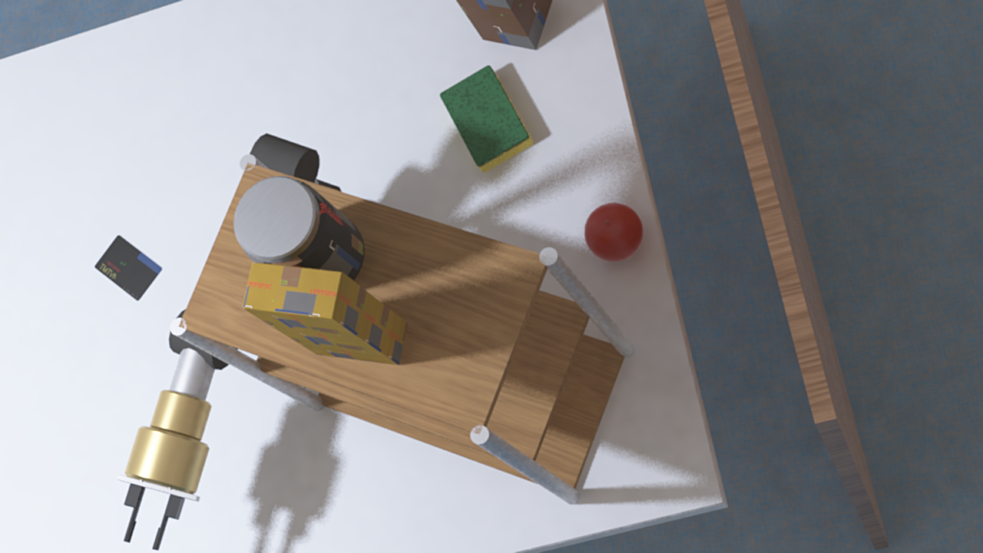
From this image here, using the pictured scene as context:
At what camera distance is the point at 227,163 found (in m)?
2.189

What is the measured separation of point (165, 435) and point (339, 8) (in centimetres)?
65.1

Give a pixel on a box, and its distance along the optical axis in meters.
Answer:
[325, 312], 1.458 meters

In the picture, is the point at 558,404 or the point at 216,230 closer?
the point at 558,404

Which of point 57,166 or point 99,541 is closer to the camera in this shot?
point 99,541

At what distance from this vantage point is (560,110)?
208.1 cm

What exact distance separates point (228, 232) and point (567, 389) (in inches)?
18.68

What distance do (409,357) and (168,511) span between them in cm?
43.2

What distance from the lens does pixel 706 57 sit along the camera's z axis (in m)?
2.700

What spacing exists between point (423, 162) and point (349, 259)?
506mm

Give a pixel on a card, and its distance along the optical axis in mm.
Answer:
[128, 267], 2186 mm

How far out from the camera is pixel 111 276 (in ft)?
7.183

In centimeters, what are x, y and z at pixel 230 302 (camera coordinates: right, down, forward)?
(-26.4, 2.7, 169.2)

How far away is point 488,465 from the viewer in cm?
197.4

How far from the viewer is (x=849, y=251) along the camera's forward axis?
100.34 inches

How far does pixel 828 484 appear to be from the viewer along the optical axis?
8.076 feet

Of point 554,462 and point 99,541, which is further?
point 99,541

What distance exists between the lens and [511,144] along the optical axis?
2053mm

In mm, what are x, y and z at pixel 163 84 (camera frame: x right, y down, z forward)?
(-441, -258, 2250)
